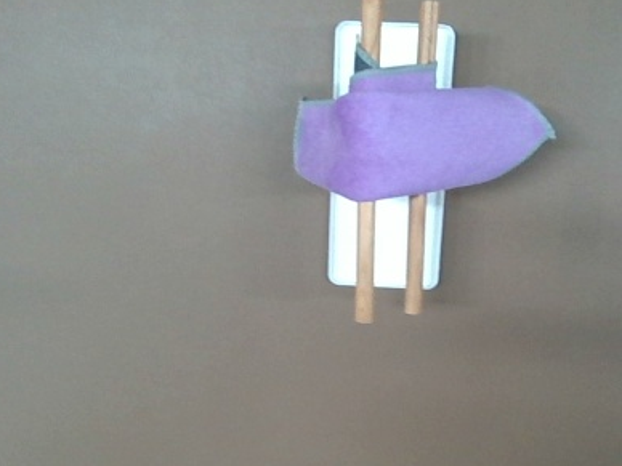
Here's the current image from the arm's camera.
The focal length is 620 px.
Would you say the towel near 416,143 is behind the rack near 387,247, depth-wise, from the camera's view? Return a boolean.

False

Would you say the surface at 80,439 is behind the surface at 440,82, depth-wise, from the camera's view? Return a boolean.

True

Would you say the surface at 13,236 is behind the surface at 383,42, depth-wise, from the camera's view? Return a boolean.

True

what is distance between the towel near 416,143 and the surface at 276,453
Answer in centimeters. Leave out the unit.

38

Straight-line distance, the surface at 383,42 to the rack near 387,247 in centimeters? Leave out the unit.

18

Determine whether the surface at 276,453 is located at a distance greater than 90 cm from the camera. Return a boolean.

False

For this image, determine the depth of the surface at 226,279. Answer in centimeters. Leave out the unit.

63

